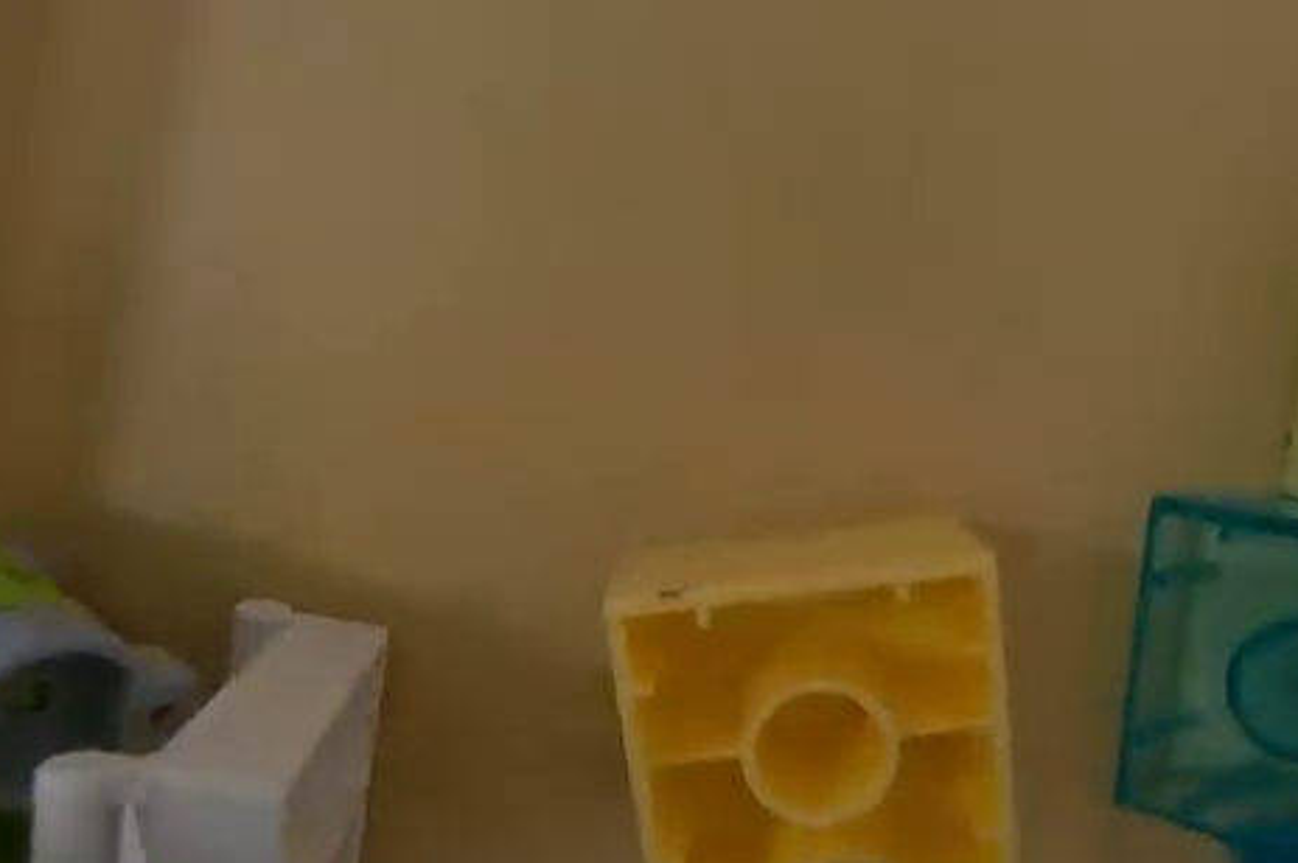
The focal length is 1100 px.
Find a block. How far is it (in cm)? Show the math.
Location: (814, 718)
Endpoints: (639, 832), (1006, 784)
Apparent size = √((1006 − 639)² + (832 − 784)²) = 370 px
Physical size ≈ 3.3 cm
Distance from the camera = focal length × physical size / apparent size = 1100 × 3.3 / 370 = 9.8 cm
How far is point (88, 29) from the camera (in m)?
0.099
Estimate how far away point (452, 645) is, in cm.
11.4
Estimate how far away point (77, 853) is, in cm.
7.4
